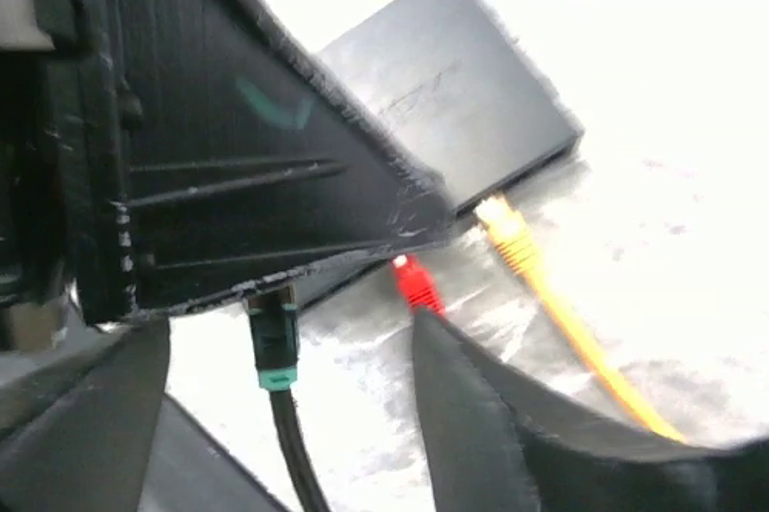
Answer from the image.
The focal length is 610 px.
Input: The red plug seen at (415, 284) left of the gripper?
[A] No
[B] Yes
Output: A
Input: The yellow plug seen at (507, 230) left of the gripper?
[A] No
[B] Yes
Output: A
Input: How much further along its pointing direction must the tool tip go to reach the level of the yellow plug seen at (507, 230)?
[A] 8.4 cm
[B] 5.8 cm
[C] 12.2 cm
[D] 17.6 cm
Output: A
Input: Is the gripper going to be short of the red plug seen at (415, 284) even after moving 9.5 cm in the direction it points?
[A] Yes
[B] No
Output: B
